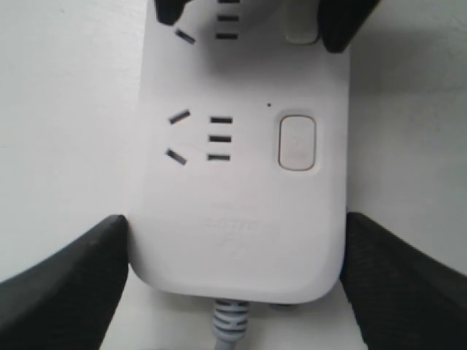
- Vertical misalignment, gripper frame, to the switch at (297, 136): how much and which way? I need it in centimeters.
- 4 cm up
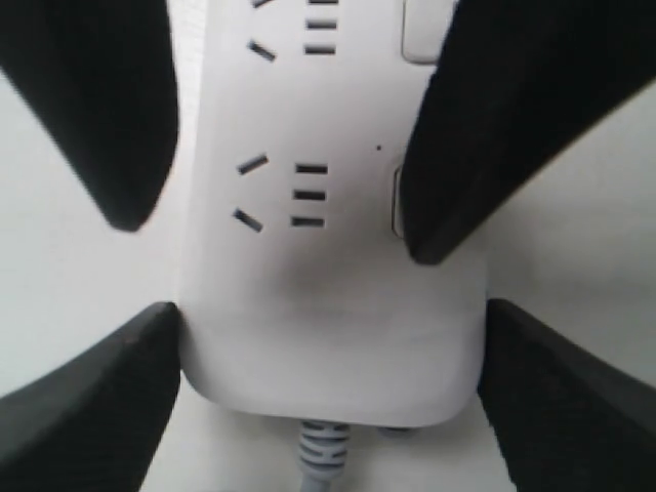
- Vertical misalignment, gripper frame, to the switch at (426, 19): how much and which way? I need it in centimeters.
- 7 cm up
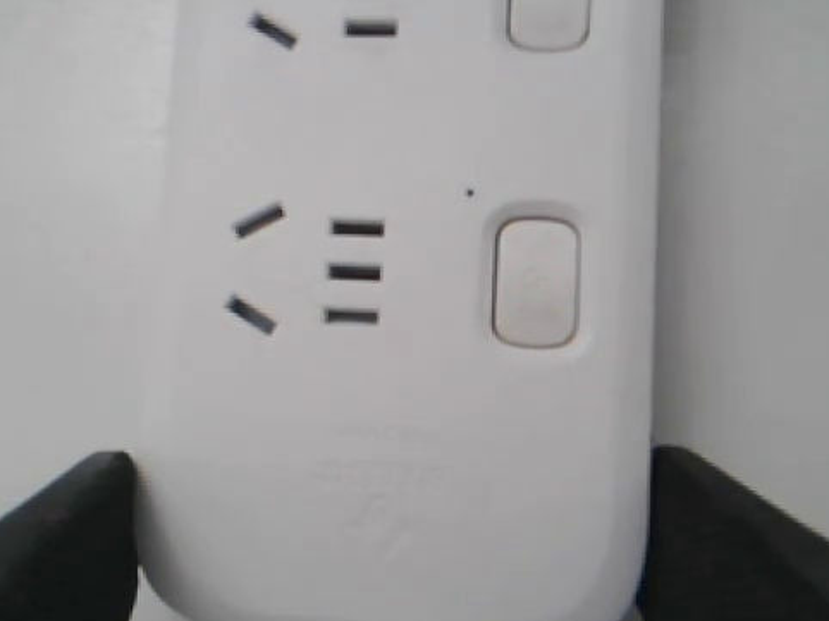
- Vertical misalignment, gripper frame, to the power strip at (394, 444): how much and which way? I need it in centimeters.
- 2 cm up
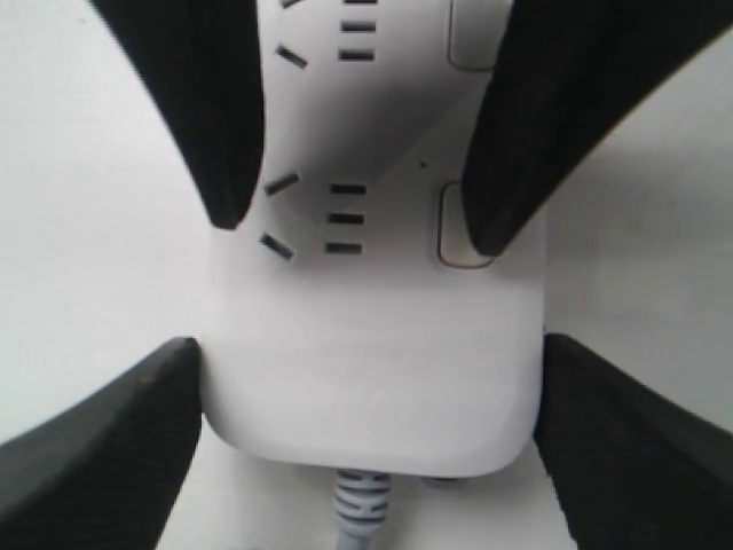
- Vertical misalignment, gripper frame, to the switch at (456, 252): how much and which way? I need it in centimeters.
- 3 cm up
